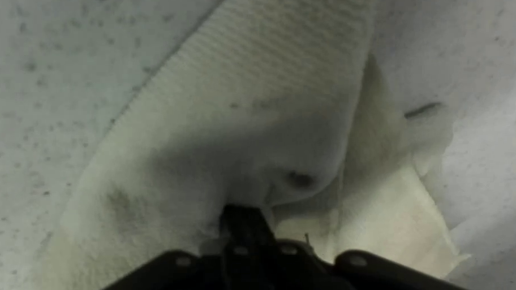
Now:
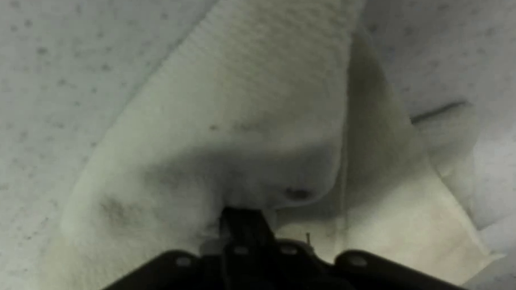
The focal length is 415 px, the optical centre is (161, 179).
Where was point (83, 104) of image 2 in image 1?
out of view
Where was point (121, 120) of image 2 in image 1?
[23, 195]
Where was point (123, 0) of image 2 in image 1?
out of view
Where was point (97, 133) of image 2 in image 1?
[4, 209]
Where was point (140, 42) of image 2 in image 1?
[20, 131]
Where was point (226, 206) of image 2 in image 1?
moved
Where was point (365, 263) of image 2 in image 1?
on the gripper
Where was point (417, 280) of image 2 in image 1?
on the gripper
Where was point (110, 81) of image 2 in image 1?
[2, 166]
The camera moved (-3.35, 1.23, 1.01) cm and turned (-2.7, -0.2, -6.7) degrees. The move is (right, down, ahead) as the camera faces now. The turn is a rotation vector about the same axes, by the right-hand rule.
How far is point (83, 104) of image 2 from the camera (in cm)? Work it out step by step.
Same point in image 1: out of view, so can't triangulate
Estimated depth ≈ 12.5 cm
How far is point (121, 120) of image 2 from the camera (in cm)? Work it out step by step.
Same point in image 1: (23, 195)
Lens distortion: small
With the camera's turn undone = (23, 195) rotated by (2.7, 0.2, 6.7) degrees = (25, 159)
Shift in x = 25 - 121 = -96 px
Pixels from centre = 25 - 161 = -136 px
Depth = (focal length · move right - pixels from centre · move ahead) / shift = (415 · (-3.35) - (-136) · 1.01) / (-96) = (-1390.25 - (-137.36)) / (-96) = -1252.89 / (-96) = 13.1 cm
